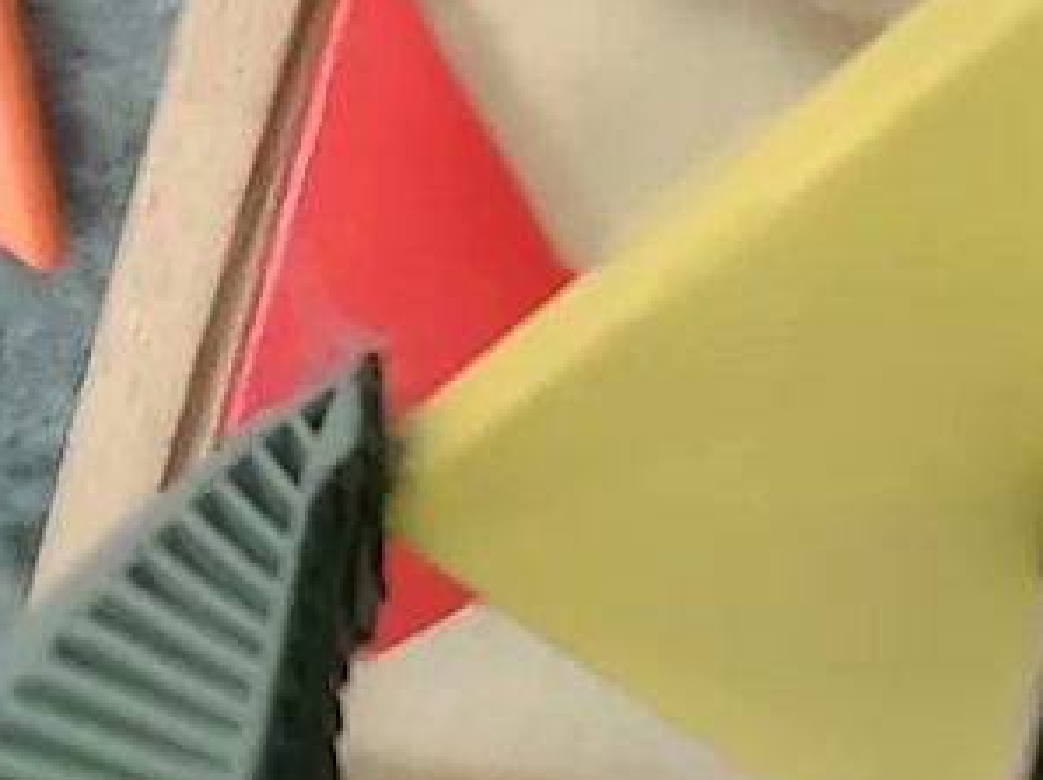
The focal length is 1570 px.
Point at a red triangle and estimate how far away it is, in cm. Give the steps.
Pixel: (400, 253)
Edges: (283, 173), (547, 242)
Apparent size = sqrt((547 - 283)**2 + (242 - 173)**2) = 273 px
Actual size ~ 2.7 cm
Depth = focal length * actual size / apparent size = 1570 * 2.7 / 273 = 15.5 cm
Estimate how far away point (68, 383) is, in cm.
16.4
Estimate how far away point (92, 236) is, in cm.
16.0
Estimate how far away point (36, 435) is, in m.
0.166
